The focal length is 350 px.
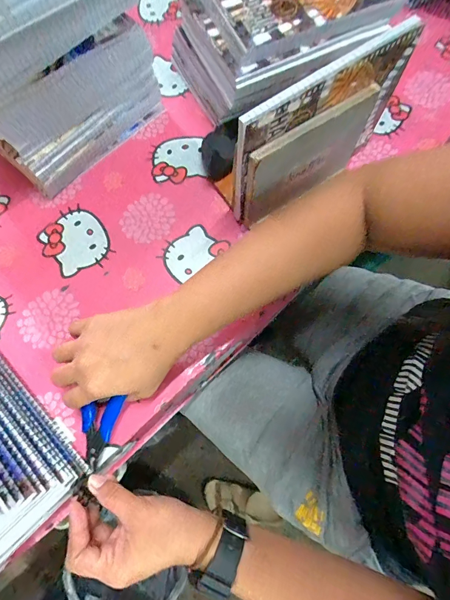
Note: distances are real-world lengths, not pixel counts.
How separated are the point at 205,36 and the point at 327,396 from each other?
1.478 ft

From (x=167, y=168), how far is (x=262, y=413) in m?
0.334

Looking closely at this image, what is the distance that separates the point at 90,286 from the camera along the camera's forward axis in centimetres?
39.8

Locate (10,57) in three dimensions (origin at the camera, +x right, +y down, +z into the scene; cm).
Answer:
(-19.6, -22.1, 31.7)

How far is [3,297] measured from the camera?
393mm

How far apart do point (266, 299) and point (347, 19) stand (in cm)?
32.3

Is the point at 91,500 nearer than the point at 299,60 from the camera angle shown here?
Yes

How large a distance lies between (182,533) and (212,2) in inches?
21.03

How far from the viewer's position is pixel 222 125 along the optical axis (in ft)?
1.448

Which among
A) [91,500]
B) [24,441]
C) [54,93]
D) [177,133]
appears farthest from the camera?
[177,133]

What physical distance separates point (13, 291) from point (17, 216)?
99 mm

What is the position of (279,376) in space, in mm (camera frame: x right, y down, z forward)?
(74, 104, 475)

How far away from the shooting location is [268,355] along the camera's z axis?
530 mm

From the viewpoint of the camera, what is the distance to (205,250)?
0.409 m

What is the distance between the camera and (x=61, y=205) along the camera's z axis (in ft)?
1.415

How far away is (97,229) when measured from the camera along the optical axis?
419mm

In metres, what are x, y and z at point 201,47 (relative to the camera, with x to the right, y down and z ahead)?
(-0.029, -0.302, 0.416)

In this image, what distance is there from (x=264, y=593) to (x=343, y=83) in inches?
17.32

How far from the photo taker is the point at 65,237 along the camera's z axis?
417mm

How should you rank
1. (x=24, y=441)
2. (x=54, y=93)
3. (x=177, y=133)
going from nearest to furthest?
(x=24, y=441), (x=54, y=93), (x=177, y=133)

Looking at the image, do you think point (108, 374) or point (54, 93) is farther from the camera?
point (54, 93)

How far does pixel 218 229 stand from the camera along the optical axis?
1.368 feet
